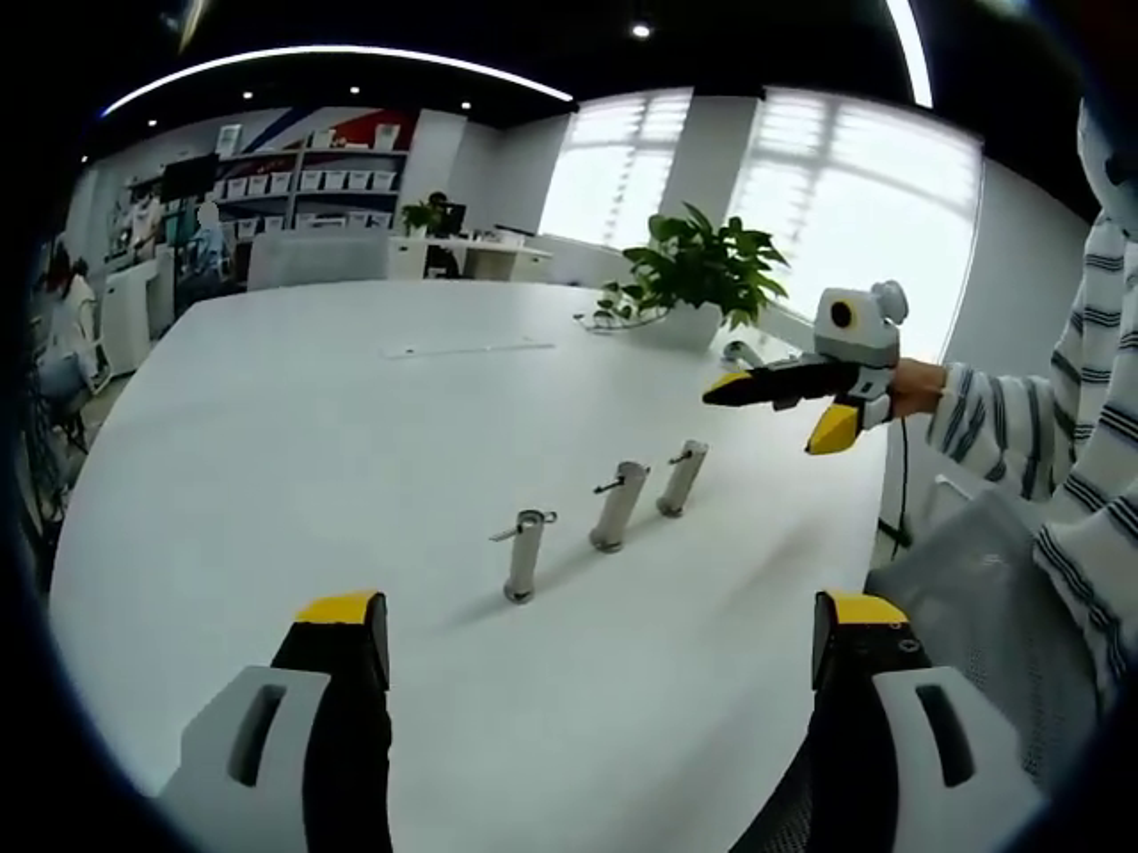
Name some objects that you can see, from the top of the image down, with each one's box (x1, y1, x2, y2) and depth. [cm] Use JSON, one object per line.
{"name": "white window blind", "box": [541, 91, 692, 249], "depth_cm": 291.7}
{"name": "white storage box", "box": [349, 171, 372, 190], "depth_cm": 314.8}
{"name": "white storage box", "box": [324, 171, 347, 190], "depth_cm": 293.3}
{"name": "green potted plant", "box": [400, 201, 443, 236], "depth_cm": 256.2}
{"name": "green potted plant", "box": [594, 203, 786, 350], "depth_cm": 78.5}
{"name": "white desk", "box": [389, 236, 553, 283], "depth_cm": 326.7}
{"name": "silver metal cylinder", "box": [656, 439, 708, 517], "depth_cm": 30.8}
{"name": "silver metal cylinder", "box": [589, 462, 649, 553], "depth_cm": 23.0}
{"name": "silver metal cylinder", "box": [491, 510, 557, 604], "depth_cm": 17.7}

